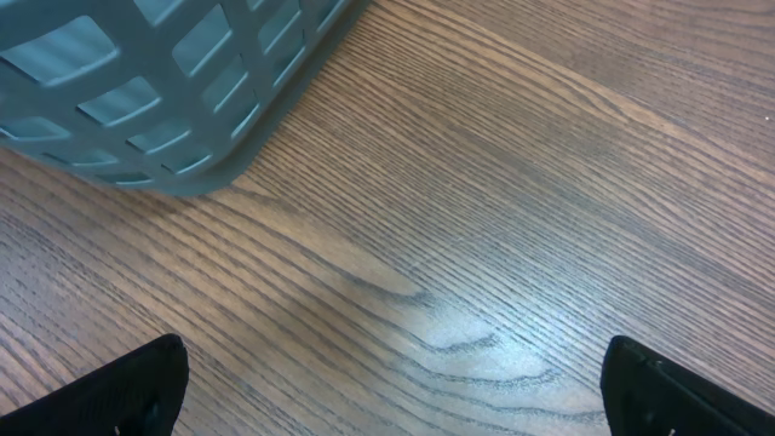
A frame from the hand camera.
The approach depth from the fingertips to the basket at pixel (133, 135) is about 2.1 in.
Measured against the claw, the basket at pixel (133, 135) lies left.
